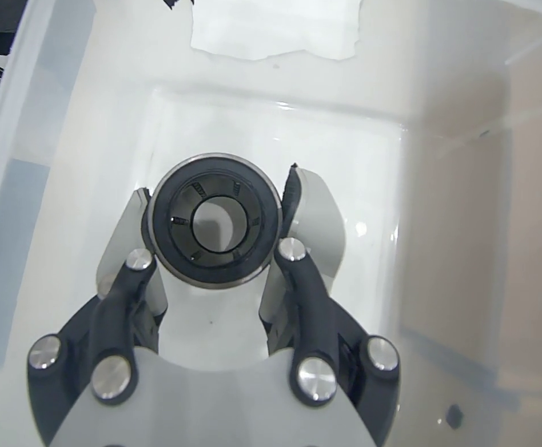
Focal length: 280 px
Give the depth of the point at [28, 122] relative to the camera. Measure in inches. 2.8 inches
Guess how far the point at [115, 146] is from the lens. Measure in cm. 16.0 centimetres
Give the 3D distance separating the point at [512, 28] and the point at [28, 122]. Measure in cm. 18.2 centimetres
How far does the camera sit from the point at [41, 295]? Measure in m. 0.152 metres
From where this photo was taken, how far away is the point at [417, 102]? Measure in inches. 6.4 inches
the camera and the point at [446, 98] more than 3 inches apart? yes
